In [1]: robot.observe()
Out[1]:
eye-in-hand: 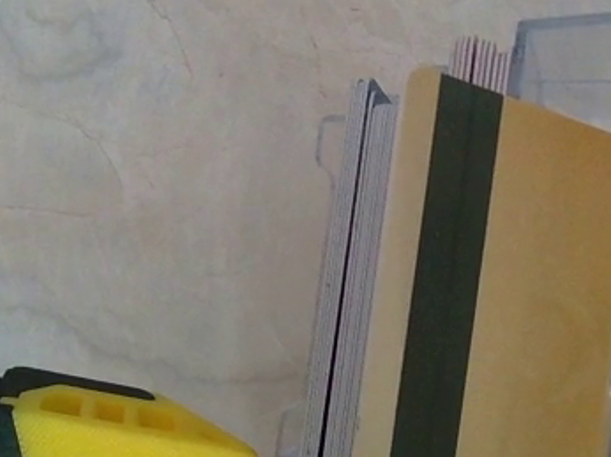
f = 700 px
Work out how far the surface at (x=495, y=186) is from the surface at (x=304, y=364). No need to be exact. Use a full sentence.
The vector from the surface at (x=495, y=186) to the surface at (x=304, y=364) has a length of 143mm.
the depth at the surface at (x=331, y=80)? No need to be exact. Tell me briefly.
The surface at (x=331, y=80) is at a depth of 237mm.
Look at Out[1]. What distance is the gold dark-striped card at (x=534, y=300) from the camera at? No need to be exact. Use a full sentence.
Along the camera's viewing axis, the gold dark-striped card at (x=534, y=300) is 103mm out.
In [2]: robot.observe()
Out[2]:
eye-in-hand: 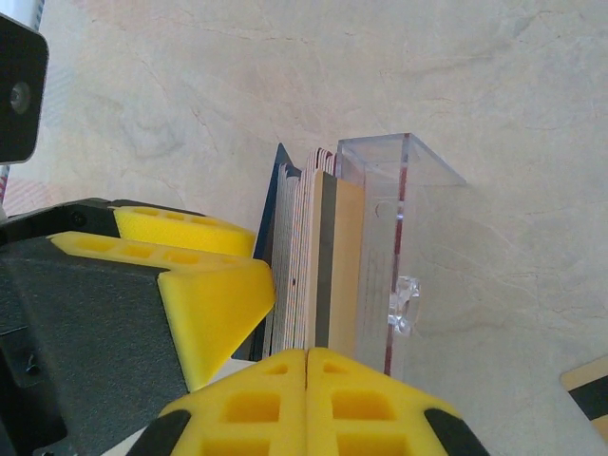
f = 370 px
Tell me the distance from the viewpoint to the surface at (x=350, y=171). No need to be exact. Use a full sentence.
In this image, the depth of the surface at (x=350, y=171) is roughly 124mm.
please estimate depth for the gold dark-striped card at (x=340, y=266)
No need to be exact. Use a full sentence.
The distance from the camera to the gold dark-striped card at (x=340, y=266) is 118mm.
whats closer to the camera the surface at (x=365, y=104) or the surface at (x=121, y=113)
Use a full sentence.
Between the surface at (x=365, y=104) and the surface at (x=121, y=113), the one that comes first in depth is the surface at (x=365, y=104).
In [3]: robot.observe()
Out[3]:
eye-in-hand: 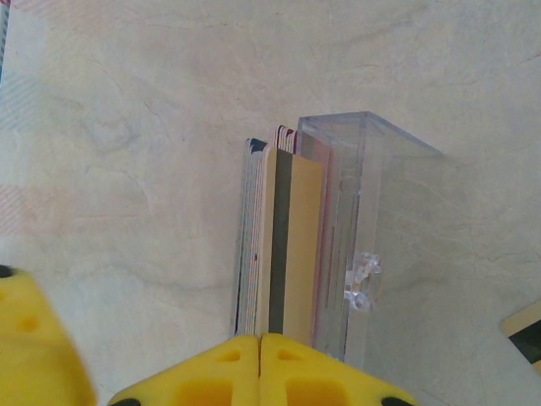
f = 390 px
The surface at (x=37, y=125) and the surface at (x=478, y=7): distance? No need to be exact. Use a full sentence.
The distance separating the surface at (x=37, y=125) and the surface at (x=478, y=7) is roughly 446mm.
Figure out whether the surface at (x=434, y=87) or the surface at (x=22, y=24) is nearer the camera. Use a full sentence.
Measured from the camera, the closer of the surface at (x=22, y=24) and the surface at (x=434, y=87) is the surface at (x=434, y=87).
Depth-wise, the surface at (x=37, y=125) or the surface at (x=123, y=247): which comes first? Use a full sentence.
Of the two, the surface at (x=37, y=125) and the surface at (x=123, y=247), the one nearest the camera is the surface at (x=123, y=247).
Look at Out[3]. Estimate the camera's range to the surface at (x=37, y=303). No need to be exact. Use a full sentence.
From where the picture was taken, the surface at (x=37, y=303) is about 76mm away.
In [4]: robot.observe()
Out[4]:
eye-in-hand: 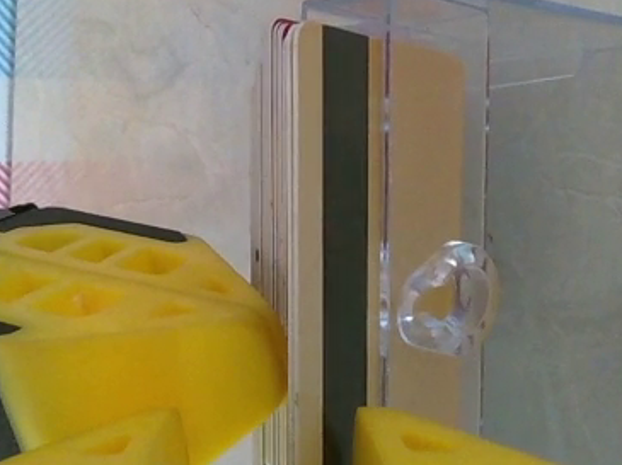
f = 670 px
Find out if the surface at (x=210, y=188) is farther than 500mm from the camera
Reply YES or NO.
NO.
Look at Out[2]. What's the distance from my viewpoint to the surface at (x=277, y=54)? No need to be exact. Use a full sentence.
Relative to the camera, the surface at (x=277, y=54) sits at a depth of 253mm.
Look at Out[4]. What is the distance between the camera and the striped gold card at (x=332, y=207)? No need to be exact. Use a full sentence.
From the lens, the striped gold card at (x=332, y=207) is about 93mm away.
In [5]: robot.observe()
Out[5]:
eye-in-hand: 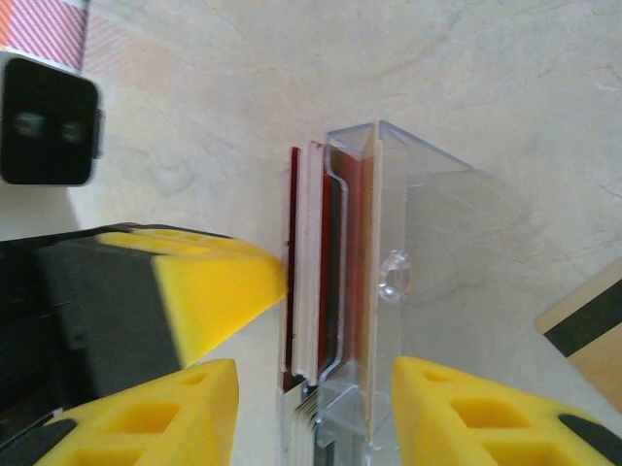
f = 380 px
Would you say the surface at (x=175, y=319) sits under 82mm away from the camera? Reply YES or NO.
NO.
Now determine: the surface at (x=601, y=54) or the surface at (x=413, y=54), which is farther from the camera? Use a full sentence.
Of the surface at (x=601, y=54) and the surface at (x=413, y=54), the camera is farther from the surface at (x=413, y=54).
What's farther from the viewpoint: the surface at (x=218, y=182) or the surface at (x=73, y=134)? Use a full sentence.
Between the surface at (x=218, y=182) and the surface at (x=73, y=134), the more distant from the lens is the surface at (x=218, y=182).
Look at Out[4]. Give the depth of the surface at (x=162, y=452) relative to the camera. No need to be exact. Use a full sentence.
The range from the camera to the surface at (x=162, y=452) is 81mm.
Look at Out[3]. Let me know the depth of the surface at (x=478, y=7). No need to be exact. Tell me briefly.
The surface at (x=478, y=7) is at a depth of 182mm.
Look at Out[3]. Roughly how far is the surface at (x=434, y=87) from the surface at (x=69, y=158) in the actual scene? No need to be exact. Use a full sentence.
From the surface at (x=434, y=87) to the surface at (x=69, y=158) it is 352mm.
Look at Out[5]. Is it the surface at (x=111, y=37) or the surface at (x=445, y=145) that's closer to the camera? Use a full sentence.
Between the surface at (x=111, y=37) and the surface at (x=445, y=145), the one that comes first in depth is the surface at (x=445, y=145).
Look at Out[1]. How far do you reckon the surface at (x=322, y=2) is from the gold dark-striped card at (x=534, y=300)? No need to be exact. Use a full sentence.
Measured in 3D, the distance from the surface at (x=322, y=2) to the gold dark-striped card at (x=534, y=300) is 167mm.
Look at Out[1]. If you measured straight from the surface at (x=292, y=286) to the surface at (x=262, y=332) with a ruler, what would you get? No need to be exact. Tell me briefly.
The surface at (x=292, y=286) and the surface at (x=262, y=332) are 20mm apart.
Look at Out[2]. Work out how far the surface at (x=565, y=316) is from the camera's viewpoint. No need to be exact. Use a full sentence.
The surface at (x=565, y=316) has a depth from the camera of 161mm.
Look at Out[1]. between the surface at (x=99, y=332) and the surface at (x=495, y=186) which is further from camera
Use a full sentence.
Out of the surface at (x=99, y=332) and the surface at (x=495, y=186), the one further from the camera is the surface at (x=99, y=332).
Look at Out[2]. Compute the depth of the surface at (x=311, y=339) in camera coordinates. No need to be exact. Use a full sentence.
Along the camera's viewing axis, the surface at (x=311, y=339) is 105mm out.
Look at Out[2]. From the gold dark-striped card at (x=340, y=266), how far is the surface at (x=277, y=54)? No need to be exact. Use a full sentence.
Measured point to point, the gold dark-striped card at (x=340, y=266) and the surface at (x=277, y=54) are 190mm apart.
